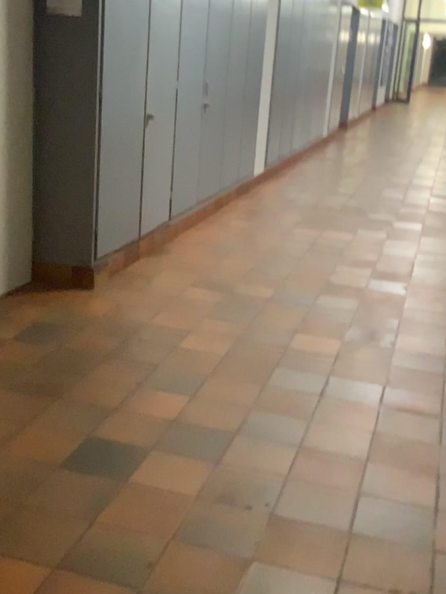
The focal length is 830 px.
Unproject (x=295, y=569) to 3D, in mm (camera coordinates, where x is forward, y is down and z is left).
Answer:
(2458, 781, -209)

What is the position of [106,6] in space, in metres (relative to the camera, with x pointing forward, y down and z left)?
(4.52, -1.61, 0.64)

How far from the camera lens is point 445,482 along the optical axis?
3.02 meters

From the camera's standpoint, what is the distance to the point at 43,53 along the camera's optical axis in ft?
15.2

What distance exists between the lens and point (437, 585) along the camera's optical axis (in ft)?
7.99

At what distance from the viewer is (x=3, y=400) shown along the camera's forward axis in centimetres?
337

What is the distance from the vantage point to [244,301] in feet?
15.8

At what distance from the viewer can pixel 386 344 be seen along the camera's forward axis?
4.32 meters

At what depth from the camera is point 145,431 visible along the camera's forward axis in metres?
3.22

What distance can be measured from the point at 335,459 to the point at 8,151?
254 cm

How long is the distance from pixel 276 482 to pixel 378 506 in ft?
1.15

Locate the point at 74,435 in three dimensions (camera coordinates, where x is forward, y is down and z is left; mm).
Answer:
(3147, 516, 553)

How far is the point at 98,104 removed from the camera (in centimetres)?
465

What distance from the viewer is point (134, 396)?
352cm
